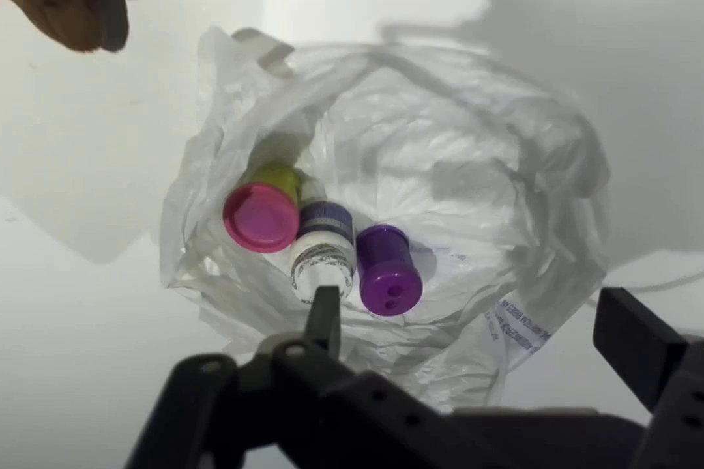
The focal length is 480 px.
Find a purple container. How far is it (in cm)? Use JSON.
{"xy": [390, 277], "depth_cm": 33.4}
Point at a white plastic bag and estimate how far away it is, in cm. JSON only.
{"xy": [437, 142], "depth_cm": 34.1}
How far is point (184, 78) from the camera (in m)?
0.328
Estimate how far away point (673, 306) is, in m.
0.422
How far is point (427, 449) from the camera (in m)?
0.076
